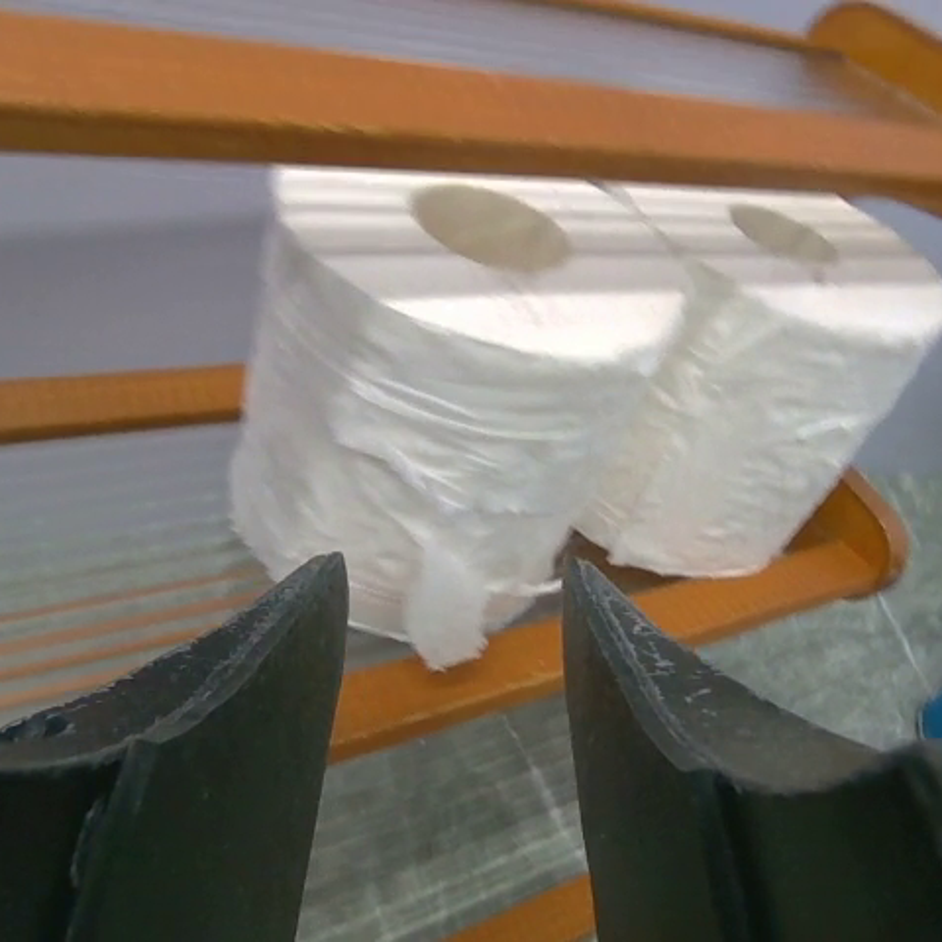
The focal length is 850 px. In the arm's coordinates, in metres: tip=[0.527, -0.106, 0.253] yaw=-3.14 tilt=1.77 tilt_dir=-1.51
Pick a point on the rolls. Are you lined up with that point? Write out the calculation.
Rolls: pixel (442, 393)
Going straight down, the gripper lands: below the image
Offset right in the image ≈ -0.006 m
Offset up in the image ≈ 0.045 m
Image right, in the arm's axes = (cos(yaw), sin(yaw)) = (cos(-3.14), sin(-3.14)) = (-1.000, -0.002)
Image up, in the arm's axes = (-sin(yaw), cos(yaw)) = (0.002, -1.000)
Move = offset right · image right + offset up · image up = -0.006 · (-1.000, -0.002) + 0.045 · (0.002, -1.000) = (0.006, -0.045) m
New position = tip + move = (0.527, -0.106) + (0.006, -0.045) = (0.533, -0.151) m
Length of the move = √(0.006² + (-0.045)²) = 0.045 m
Lined up (within 0.02 m)? 0.045 ≥ 0.02, so no
